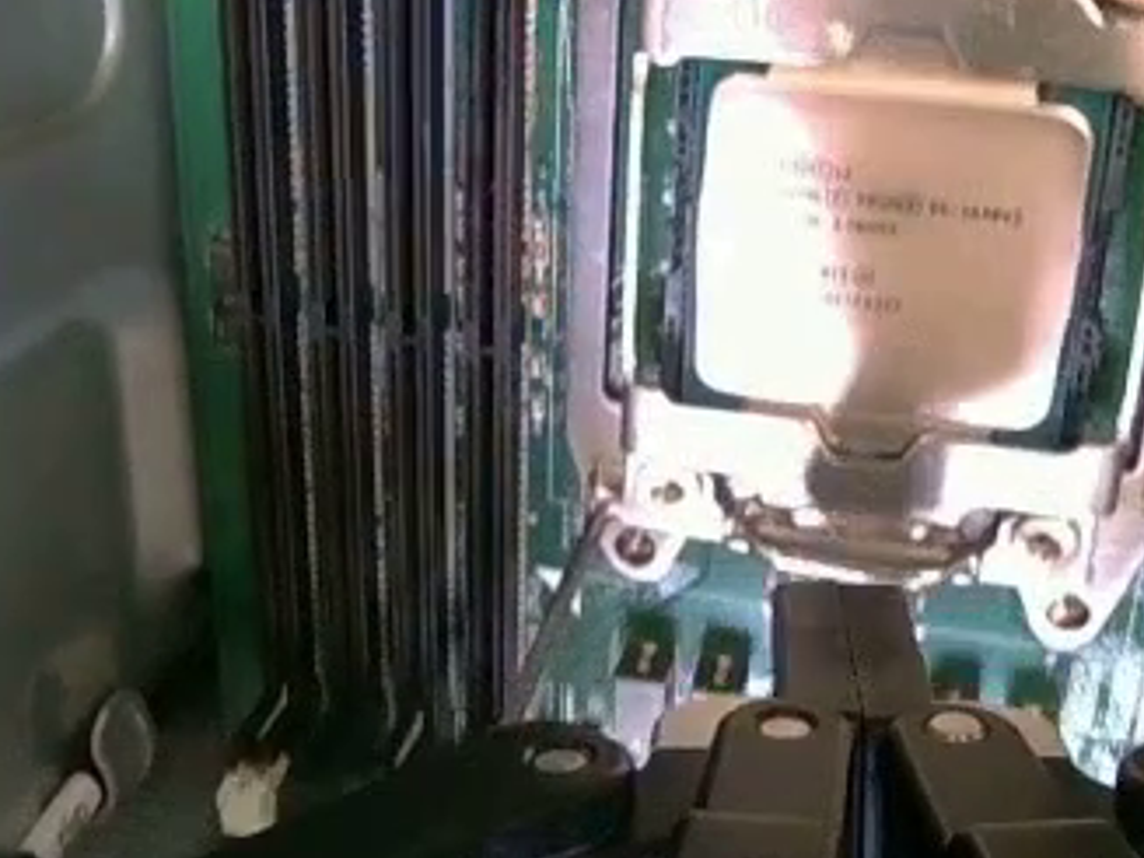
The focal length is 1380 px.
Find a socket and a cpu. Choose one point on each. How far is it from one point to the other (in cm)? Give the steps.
Socket: pixel (624, 292), depth ≈ 16.9 cm
Cpu: pixel (876, 250), depth ≈ 15.7 cm
Difference across the image ≈ 3.0 cm
Depth difference = 16.9 − 15.7 = 1.2 cm
Straight-line distance = √(difference across the image² + depth difference²) = √(3.0² + 1.2²) = 3.2 cm
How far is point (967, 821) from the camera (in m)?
0.095
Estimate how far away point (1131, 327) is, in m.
0.159
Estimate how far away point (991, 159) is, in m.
0.152
